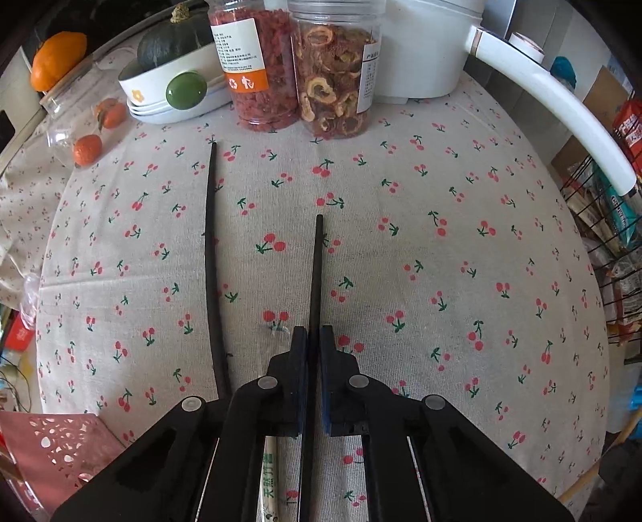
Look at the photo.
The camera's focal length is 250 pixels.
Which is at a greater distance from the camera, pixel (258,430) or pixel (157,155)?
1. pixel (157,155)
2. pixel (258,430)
1.
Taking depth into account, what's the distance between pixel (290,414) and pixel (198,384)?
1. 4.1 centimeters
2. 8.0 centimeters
2.
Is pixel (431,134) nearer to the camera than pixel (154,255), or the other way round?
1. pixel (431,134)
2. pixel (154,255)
2.
